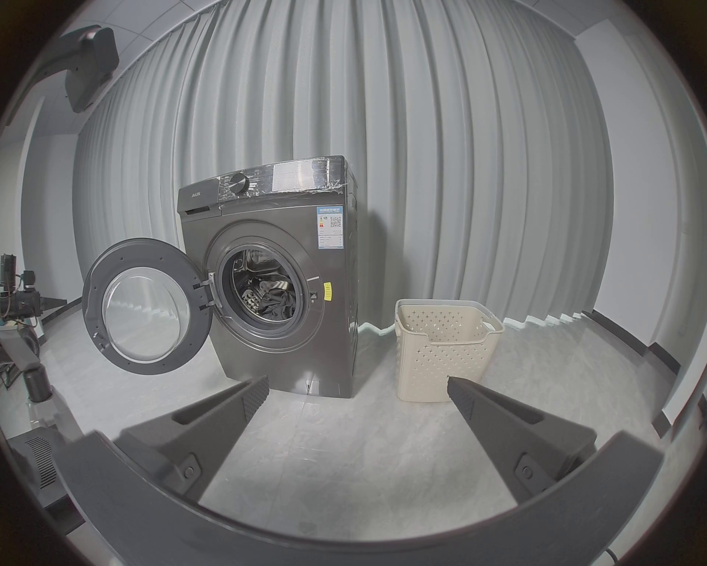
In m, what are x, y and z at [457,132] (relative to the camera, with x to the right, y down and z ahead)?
(0.554, -0.801, 0.774)

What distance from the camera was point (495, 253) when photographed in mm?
998

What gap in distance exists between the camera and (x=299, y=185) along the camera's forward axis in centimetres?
44.3

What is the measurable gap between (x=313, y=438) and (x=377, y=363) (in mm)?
471

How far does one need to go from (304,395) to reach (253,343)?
1.016 feet

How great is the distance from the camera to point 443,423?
1.869ft

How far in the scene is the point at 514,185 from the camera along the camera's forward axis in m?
0.831

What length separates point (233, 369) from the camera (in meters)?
0.719

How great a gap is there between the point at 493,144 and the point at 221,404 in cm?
136.1

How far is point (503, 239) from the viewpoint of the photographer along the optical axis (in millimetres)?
963

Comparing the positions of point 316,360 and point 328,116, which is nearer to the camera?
point 316,360

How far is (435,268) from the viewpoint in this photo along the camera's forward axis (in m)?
1.072

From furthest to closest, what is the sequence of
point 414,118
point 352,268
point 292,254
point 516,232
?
point 516,232, point 414,118, point 352,268, point 292,254

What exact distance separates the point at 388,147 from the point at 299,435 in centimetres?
131.3

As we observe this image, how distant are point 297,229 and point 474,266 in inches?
40.41

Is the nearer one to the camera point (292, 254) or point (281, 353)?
point (292, 254)

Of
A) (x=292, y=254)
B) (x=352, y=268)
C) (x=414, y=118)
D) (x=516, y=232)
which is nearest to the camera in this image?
(x=292, y=254)

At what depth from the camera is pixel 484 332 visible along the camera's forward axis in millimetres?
665

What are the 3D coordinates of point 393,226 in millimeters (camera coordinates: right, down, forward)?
(212, -304, 988)

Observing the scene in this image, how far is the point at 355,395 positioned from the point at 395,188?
1.005 metres

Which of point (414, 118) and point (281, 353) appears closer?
point (281, 353)

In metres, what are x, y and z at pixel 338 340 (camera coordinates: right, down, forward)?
(-0.047, 0.183, 0.598)

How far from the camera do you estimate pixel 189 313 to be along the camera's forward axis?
51.9cm
